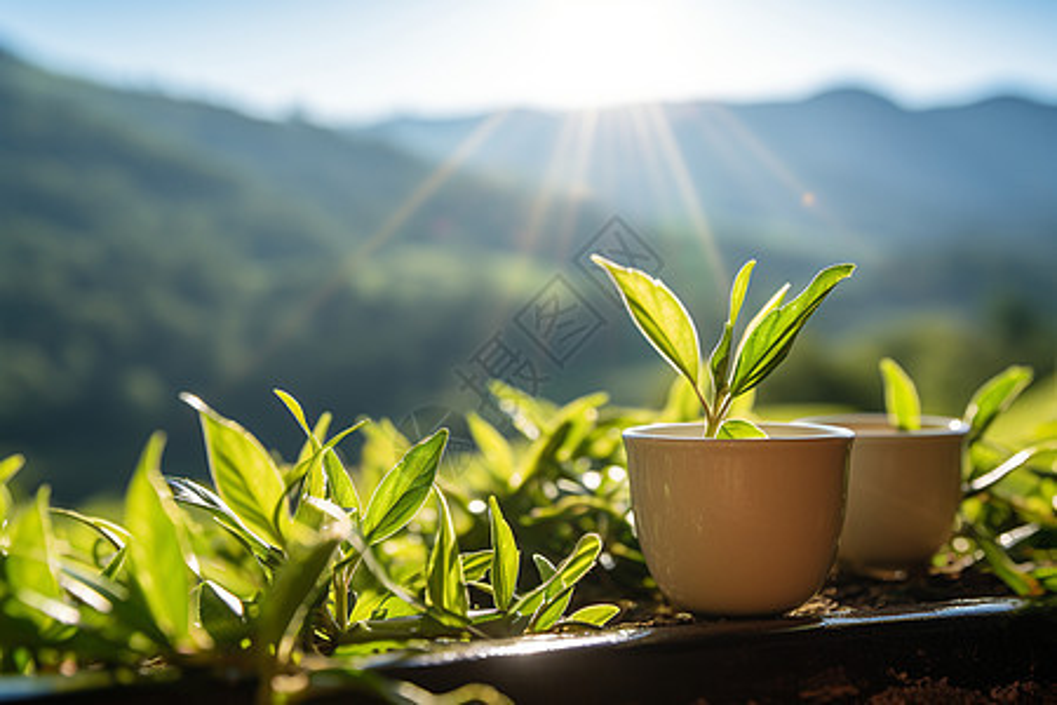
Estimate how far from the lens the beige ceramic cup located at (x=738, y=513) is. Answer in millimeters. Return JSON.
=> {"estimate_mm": 365}
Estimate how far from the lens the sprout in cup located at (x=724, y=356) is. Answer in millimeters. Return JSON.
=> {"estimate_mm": 377}
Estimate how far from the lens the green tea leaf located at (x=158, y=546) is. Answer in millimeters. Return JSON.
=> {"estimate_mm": 286}
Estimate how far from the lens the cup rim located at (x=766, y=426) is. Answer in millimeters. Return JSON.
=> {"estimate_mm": 415}
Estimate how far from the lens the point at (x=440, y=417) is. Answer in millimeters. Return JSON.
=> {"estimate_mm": 523}
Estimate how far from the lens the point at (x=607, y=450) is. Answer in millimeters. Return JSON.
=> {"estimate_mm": 511}
